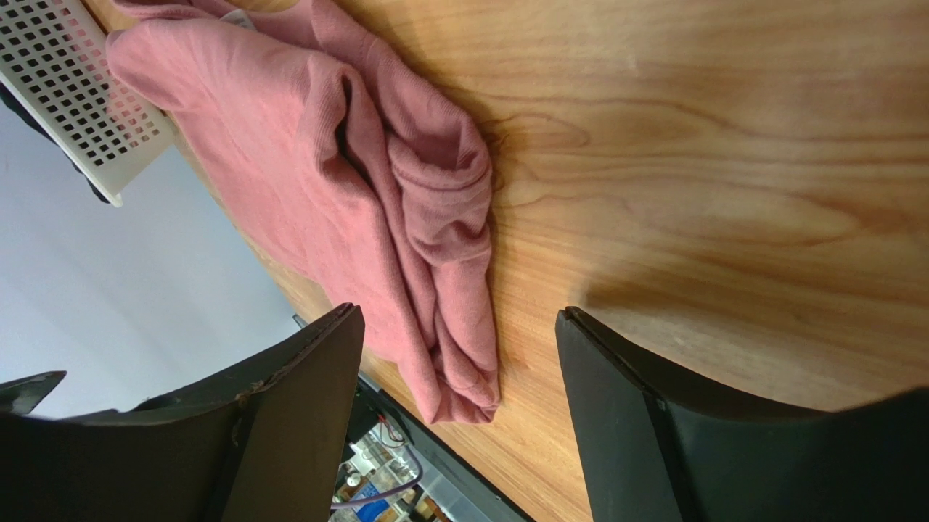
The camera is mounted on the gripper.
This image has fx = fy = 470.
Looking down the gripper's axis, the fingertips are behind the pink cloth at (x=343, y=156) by 3.6 cm.
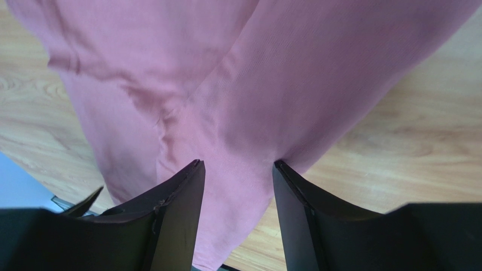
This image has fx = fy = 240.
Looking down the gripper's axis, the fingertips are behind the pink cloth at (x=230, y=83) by 2.9 cm.
